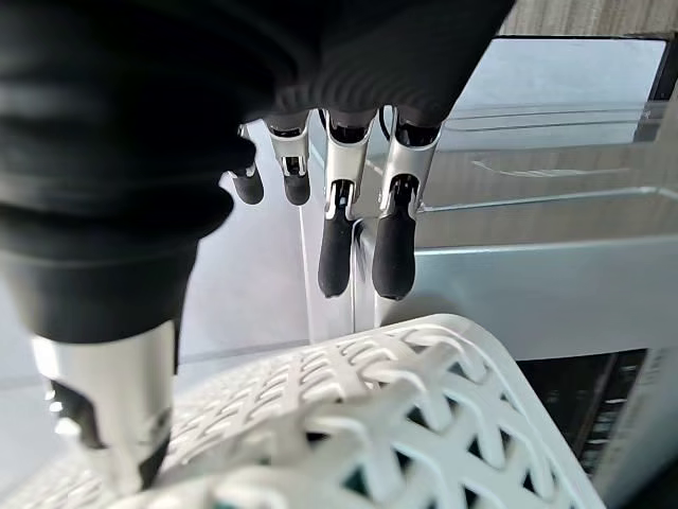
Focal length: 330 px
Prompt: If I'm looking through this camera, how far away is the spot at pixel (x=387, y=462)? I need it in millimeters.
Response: 80 mm

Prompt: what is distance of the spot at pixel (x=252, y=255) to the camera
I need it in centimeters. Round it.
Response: 73 cm

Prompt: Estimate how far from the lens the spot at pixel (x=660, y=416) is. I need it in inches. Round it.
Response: 9 in

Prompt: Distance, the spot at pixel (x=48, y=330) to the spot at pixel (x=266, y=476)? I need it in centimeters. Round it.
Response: 5 cm

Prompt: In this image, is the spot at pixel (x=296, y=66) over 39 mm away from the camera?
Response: yes

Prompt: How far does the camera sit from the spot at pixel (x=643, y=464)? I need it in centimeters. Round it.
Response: 24 cm

